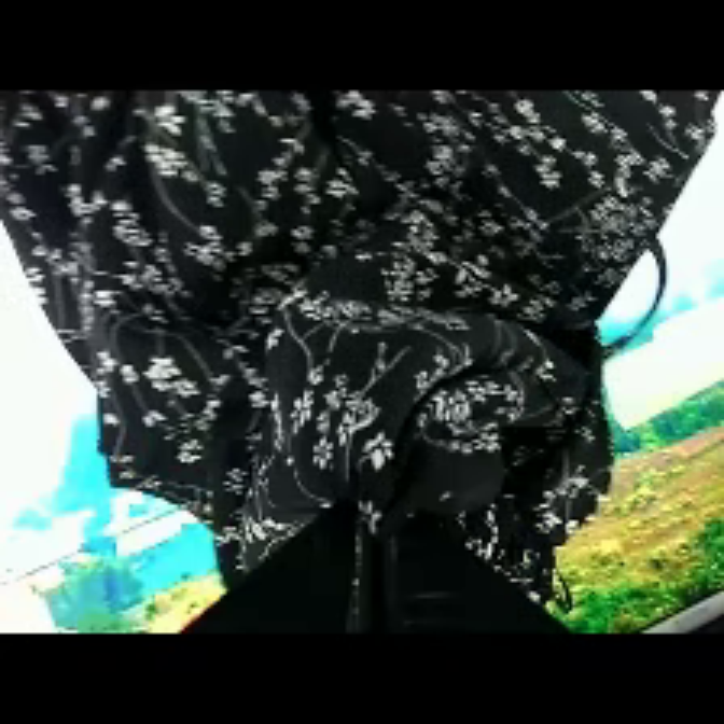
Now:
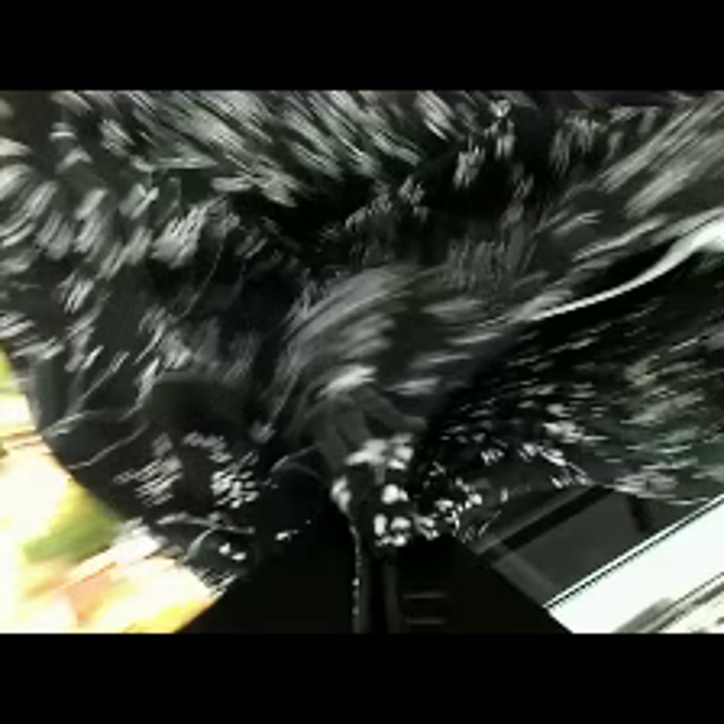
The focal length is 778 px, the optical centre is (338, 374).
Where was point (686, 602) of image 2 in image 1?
out of view
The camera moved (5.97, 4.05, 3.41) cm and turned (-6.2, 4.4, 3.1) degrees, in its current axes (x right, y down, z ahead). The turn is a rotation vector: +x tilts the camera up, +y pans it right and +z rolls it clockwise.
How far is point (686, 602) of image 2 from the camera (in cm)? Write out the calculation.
Match in image 1: out of view, so can't triangulate
Depth ≈ 43.0 cm
